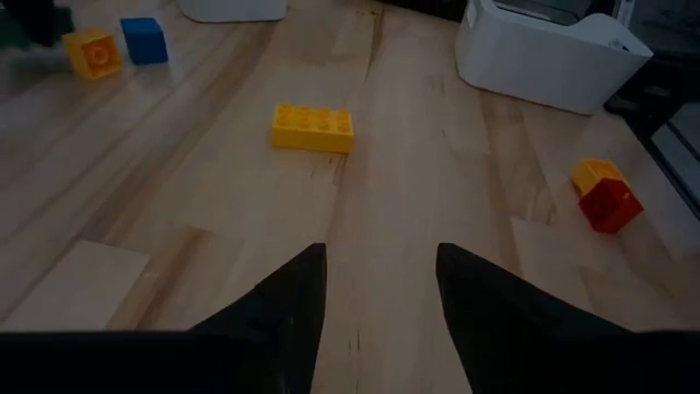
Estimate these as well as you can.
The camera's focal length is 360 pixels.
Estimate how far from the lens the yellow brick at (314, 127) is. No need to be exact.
About 11 inches
